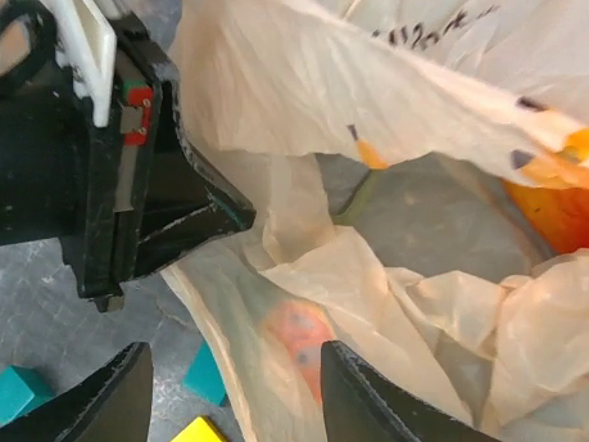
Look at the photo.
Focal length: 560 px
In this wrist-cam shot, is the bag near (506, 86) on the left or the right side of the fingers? Right.
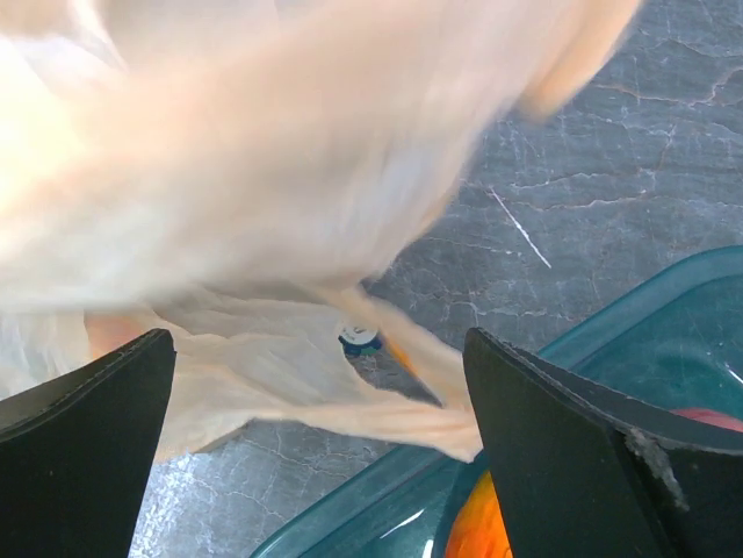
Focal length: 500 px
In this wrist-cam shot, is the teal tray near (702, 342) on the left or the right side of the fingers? Right.
